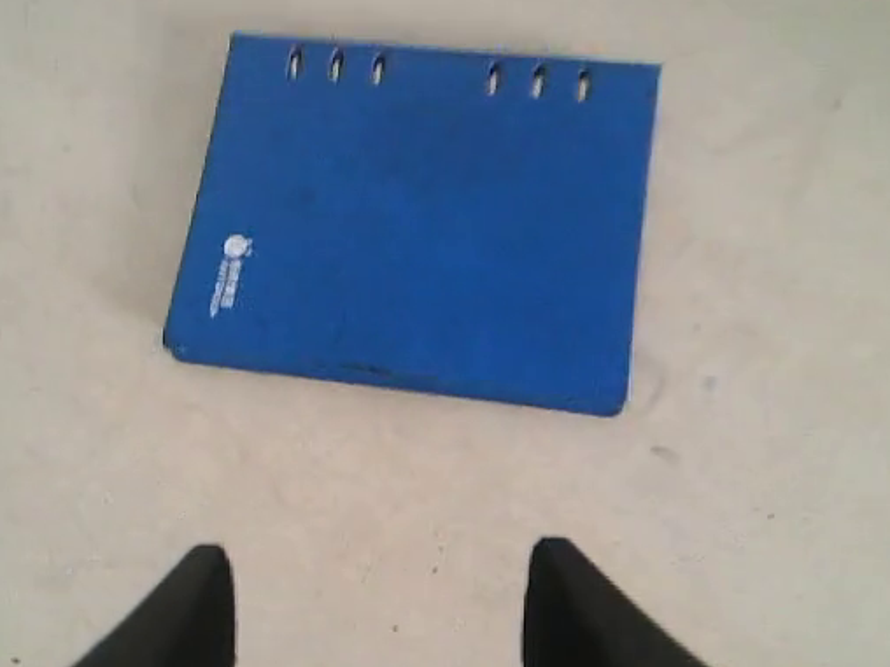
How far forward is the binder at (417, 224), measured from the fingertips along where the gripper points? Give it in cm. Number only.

25.8

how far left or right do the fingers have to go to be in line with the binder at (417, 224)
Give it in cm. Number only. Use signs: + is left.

-1.7

